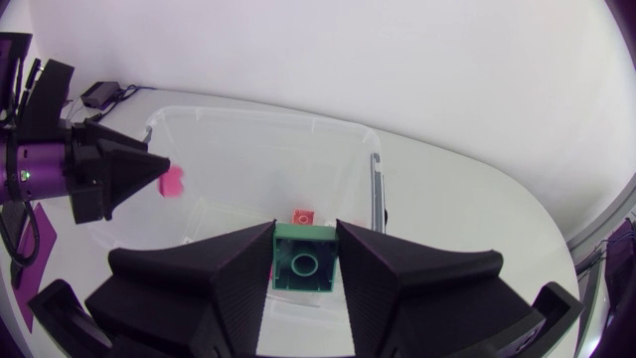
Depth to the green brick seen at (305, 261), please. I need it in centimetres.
Around 11.5 centimetres.

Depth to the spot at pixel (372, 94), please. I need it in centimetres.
Around 46.1 centimetres.

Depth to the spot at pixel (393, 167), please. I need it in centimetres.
Around 43.7 centimetres.

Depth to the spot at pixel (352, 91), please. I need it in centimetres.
Around 47.1 centimetres.

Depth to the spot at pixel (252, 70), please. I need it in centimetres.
Around 49.7 centimetres.

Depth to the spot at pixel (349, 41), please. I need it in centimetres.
Around 38.5 centimetres.

